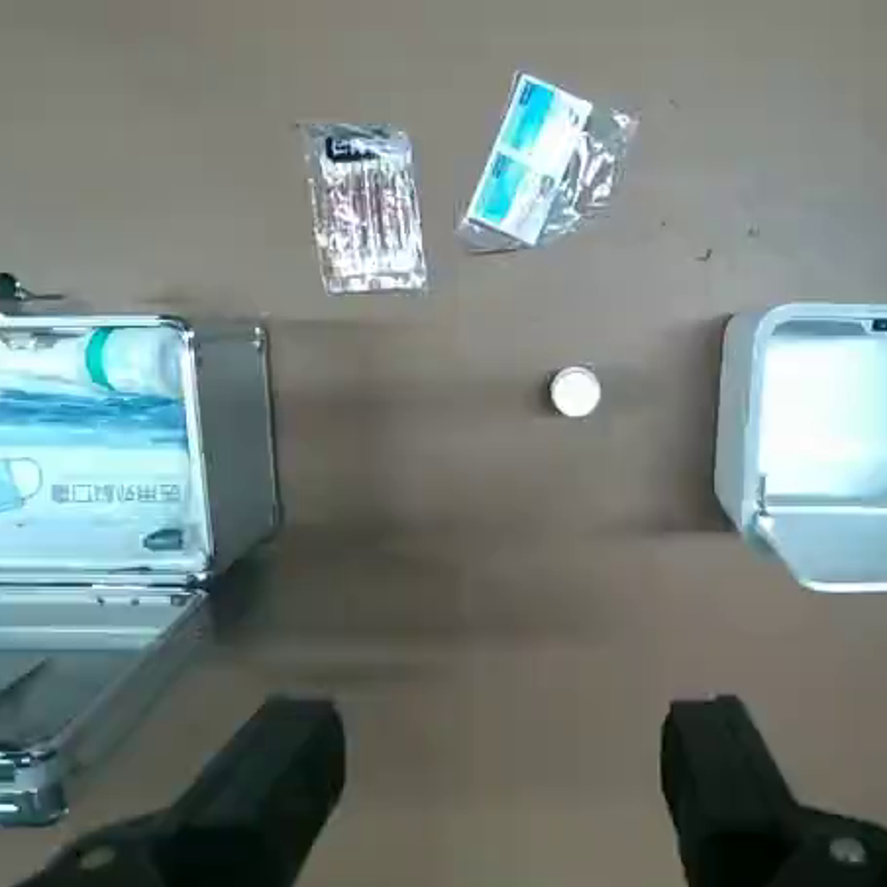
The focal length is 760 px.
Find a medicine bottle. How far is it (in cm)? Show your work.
Pixel: (577, 393)
Edges: (574, 367), (574, 417)
Span in the image = 417 - 367 = 50 px
Physical span: about 3.2 cm
Depth = focal length * physical span / span in the image = 760 * 3.2 / 50 = 48.6 cm
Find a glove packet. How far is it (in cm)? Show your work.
Pixel: (544, 159)
Edges: (518, 249), (579, 98)
Span in the image = sqrt((579 - 518)^2 + (249 - 98)^2) = 163 px
Physical span: about 10.7 cm
Depth = focal length * physical span / span in the image = 760 * 10.7 / 163 = 49.9 cm
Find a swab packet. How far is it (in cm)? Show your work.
Pixel: (365, 205)
Edges: (354, 123), (375, 293)
Span in the image = sqrt((375 - 354)^2 + (293 - 123)^2) = 171 px
Physical span: about 11.4 cm
Depth = focal length * physical span / span in the image = 760 * 11.4 / 171 = 50.7 cm
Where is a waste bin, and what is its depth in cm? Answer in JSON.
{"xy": [736, 420], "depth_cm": 48.2}
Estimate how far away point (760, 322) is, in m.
0.438
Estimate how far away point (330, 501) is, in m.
0.572
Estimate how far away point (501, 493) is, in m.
0.569
